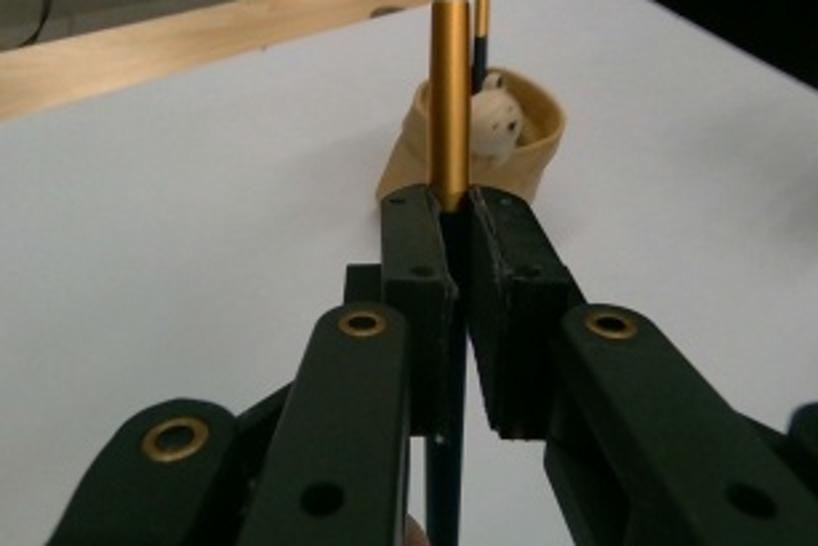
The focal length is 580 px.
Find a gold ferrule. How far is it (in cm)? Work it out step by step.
Position in the image: (448, 99)
Opposite edges: (450, 1), (450, 211)
Span in pixels = 211 - 1 = 210 px
Real span ~ 3.5 cm
Distance = focal length * real span / span in pixels = 580 * 3.5 / 210 = 9.7 cm
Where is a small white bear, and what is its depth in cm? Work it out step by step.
Position in the image: (496, 107)
Opposite edges: (493, 163), (501, 76)
Span in pixels = sqrt((501 - 493)**2 + (163 - 76)**2) = 87 px
Real span ~ 3.7 cm
Distance = focal length * real span / span in pixels = 580 * 3.7 / 87 = 24.7 cm
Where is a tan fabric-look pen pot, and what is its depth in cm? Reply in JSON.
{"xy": [534, 99], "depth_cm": 29.7}
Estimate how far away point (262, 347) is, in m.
0.256
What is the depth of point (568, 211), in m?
0.351
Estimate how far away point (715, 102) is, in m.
0.466
